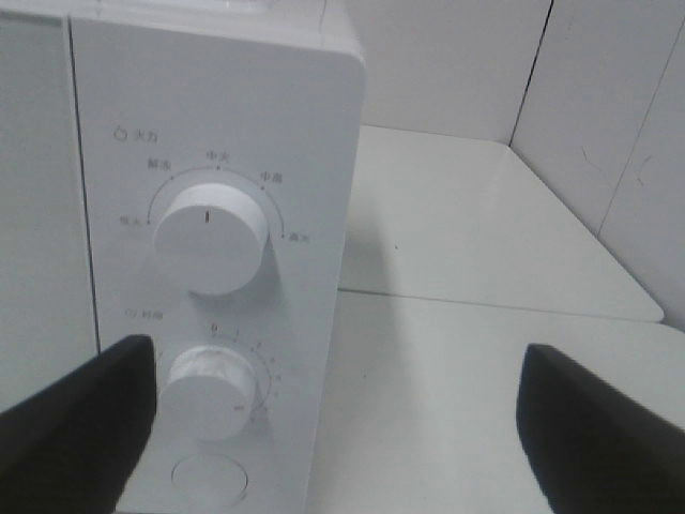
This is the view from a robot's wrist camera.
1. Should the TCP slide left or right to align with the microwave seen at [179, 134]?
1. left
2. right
1
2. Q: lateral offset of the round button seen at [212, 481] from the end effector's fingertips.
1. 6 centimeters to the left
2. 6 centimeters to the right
1
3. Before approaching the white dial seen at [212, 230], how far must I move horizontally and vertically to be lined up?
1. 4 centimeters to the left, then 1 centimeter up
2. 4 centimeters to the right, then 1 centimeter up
1
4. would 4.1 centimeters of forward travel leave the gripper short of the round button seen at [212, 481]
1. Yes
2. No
1
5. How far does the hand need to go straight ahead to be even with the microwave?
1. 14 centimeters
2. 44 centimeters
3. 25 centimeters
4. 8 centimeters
4
